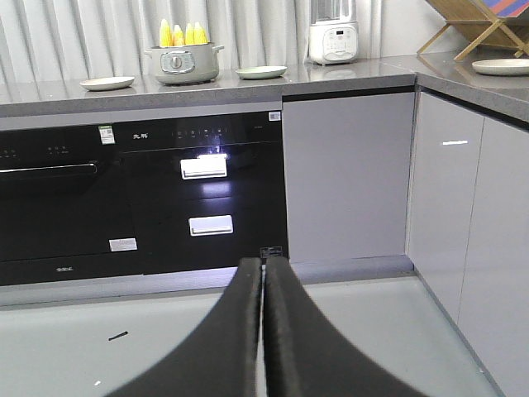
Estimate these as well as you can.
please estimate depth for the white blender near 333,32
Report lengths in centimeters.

173.4

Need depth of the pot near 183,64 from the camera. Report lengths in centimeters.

145.5

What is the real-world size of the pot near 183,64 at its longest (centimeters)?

23.6

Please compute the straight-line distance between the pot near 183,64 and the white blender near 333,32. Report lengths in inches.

26.4

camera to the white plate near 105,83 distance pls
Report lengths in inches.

61.3

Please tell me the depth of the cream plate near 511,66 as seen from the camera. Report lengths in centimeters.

112.6

